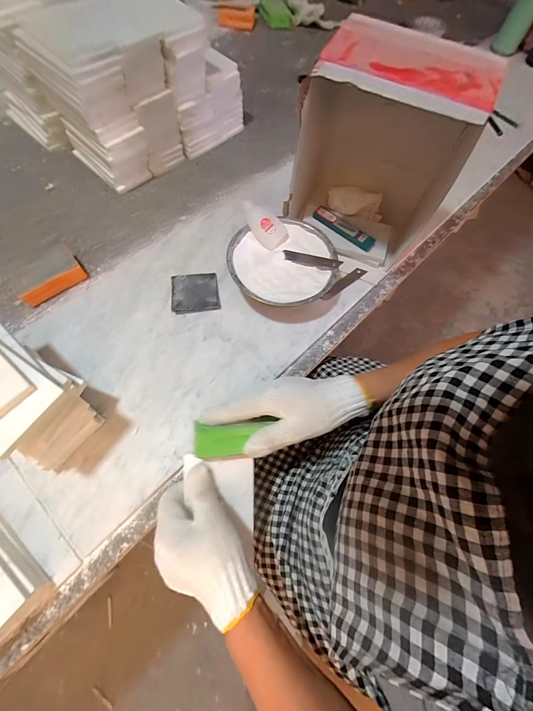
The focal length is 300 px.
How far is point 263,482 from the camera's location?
1.396 ft

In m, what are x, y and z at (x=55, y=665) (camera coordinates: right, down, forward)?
(-0.602, 0.885, 0.856)

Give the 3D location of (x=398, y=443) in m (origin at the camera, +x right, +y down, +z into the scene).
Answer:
(0.097, 0.065, 0.221)

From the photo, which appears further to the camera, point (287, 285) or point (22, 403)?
point (287, 285)

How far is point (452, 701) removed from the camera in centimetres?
12.4

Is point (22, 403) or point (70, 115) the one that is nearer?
point (22, 403)

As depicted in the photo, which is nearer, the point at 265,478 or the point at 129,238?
the point at 265,478

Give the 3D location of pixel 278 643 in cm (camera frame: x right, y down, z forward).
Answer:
(1.0, 24.4, 25.5)

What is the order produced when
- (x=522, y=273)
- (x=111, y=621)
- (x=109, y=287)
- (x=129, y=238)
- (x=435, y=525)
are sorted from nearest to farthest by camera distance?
(x=435, y=525) < (x=109, y=287) < (x=129, y=238) < (x=111, y=621) < (x=522, y=273)

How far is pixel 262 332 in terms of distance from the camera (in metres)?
0.460

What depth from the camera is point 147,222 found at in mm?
542

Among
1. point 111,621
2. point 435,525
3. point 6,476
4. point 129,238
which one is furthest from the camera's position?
point 111,621

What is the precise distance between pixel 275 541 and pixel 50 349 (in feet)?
1.318

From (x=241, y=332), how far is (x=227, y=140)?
0.465 m

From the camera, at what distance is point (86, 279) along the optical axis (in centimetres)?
48.5

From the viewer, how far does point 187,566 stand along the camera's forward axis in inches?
10.54

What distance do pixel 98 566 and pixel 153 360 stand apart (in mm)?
251

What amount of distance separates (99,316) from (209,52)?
509mm

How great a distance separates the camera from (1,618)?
0.278 meters

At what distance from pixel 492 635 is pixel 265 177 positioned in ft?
2.247

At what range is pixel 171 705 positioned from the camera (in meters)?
0.863

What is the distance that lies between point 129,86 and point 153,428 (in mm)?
529

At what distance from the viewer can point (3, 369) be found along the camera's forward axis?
0.282m
